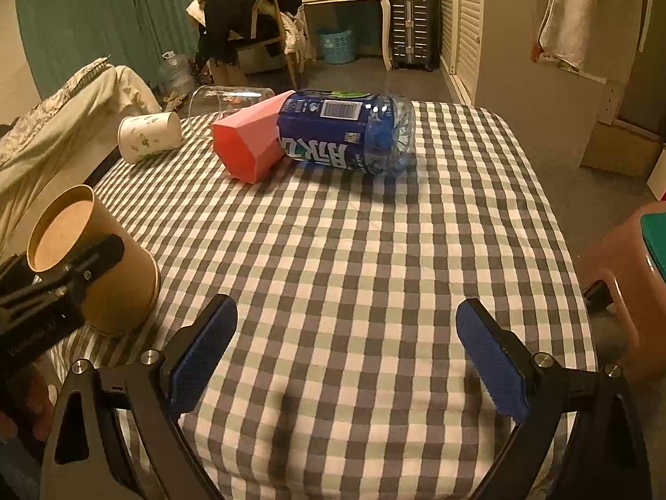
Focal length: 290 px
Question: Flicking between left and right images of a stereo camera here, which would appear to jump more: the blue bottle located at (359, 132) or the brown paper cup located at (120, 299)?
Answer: the brown paper cup

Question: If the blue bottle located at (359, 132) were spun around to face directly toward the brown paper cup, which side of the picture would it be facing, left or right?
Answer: left

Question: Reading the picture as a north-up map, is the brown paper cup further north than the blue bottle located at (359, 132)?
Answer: no

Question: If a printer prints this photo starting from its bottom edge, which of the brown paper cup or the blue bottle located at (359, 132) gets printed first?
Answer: the brown paper cup

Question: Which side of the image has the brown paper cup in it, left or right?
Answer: left

